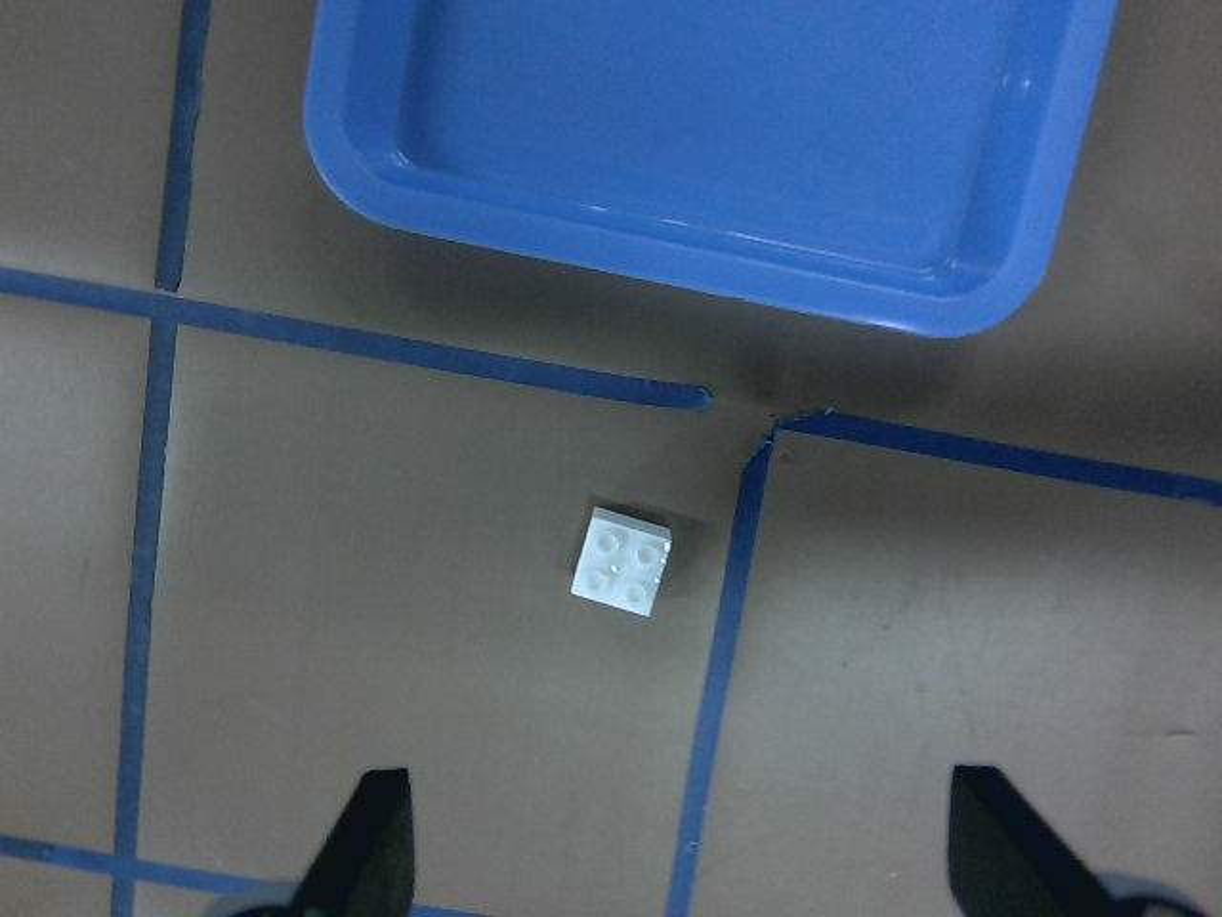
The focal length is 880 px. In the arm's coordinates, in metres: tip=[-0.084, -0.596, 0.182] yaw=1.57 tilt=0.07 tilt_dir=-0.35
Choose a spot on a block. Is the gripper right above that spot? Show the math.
Block: at (623, 564)
Where the gripper would land: (659, 532)
Gap right in the image ~ -0.014 m
Gap up in the image ~ -0.012 m
Image right, in the arm's axes = (cos(yaw), sin(yaw)) = (cos(1.57), sin(1.57)) = (0.001, 1.000)
Image up, in the arm's axes = (-sin(yaw), cos(yaw)) = (-1.000, 0.001)
Move = gap right * image right + gap up * image up = -0.014 * (0.001, 1.000) + (-0.012) * (-1.000, 0.001) = (0.012, -0.014) m
Goal = tip + move = (-0.084, -0.596) + (0.012, -0.014) = (-0.072, -0.610) m
Distance to move = sqrt(0.012**2 + (-0.014)**2) = 0.018 m
Lined up (within 0.02 m)? 0.018 < 0.02, so yes
